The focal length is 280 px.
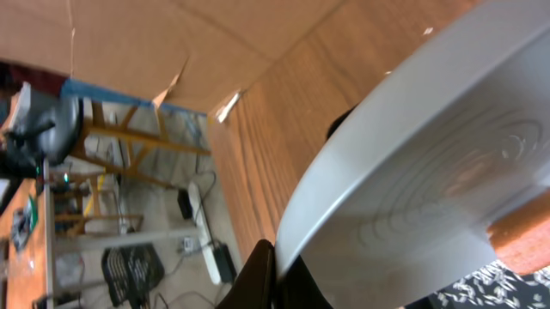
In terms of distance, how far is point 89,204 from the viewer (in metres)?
2.513

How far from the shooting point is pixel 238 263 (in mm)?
1522

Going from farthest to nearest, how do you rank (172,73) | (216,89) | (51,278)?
(51,278) → (216,89) → (172,73)

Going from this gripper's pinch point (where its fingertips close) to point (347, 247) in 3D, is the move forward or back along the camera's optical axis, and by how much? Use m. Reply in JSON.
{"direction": "forward", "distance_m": 0.033}

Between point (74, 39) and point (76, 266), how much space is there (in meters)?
3.013

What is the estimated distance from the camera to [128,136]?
4.611ft

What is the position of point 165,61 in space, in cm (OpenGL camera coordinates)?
(-13.7, 11.6, -34.4)

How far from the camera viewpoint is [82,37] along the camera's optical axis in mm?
284

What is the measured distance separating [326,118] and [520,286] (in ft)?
0.782

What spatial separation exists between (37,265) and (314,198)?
4.830 feet

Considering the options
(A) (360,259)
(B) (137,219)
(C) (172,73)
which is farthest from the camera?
(B) (137,219)

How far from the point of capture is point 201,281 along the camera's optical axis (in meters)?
1.689

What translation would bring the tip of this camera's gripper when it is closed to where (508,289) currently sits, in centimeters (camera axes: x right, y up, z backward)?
(18.9, -7.5, -12.8)

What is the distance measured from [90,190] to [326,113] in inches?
112.15

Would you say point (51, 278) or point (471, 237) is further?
point (51, 278)

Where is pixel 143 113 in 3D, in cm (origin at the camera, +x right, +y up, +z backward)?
(-108.3, 33.8, -226.8)

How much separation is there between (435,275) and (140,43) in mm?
349

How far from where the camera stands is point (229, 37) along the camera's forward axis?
0.344m

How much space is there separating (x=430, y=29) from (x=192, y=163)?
5.800 ft

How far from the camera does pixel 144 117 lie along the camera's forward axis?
225.1 cm

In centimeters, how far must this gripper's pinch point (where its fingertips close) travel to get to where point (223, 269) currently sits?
160.7

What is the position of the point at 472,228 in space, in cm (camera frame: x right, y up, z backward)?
(11.6, -4.3, -16.3)

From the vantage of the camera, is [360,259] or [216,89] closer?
[360,259]

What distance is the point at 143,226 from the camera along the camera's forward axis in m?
2.197

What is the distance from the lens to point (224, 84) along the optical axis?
0.418 m

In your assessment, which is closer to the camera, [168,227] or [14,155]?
[14,155]

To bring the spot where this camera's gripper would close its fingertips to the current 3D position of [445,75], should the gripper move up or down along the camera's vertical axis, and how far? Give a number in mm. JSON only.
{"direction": "up", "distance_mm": 49}
